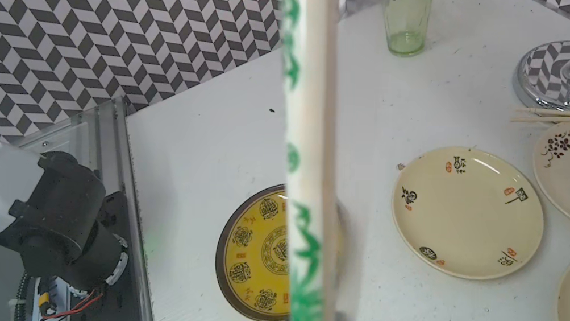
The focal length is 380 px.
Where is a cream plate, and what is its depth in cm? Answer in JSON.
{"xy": [467, 206], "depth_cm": 43.2}
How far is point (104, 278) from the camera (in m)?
0.42
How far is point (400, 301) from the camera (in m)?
0.38
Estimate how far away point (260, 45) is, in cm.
71.2
